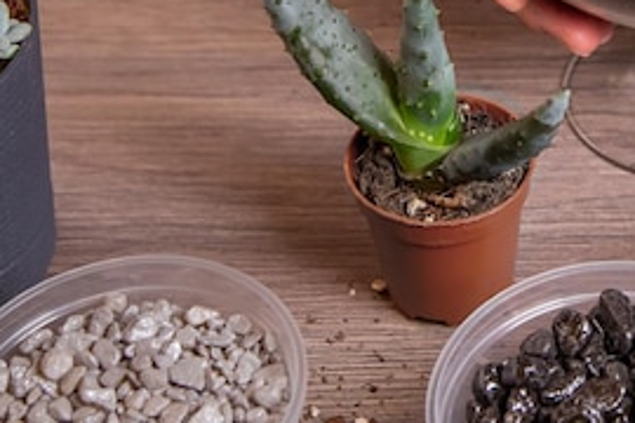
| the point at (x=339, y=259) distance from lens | 0.93 meters. |
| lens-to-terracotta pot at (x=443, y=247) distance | 0.87 meters. |
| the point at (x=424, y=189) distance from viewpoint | 0.88 meters. |
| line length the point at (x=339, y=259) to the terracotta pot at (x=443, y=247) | 0.07 meters. |
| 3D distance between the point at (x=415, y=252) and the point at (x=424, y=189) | 0.02 meters. |
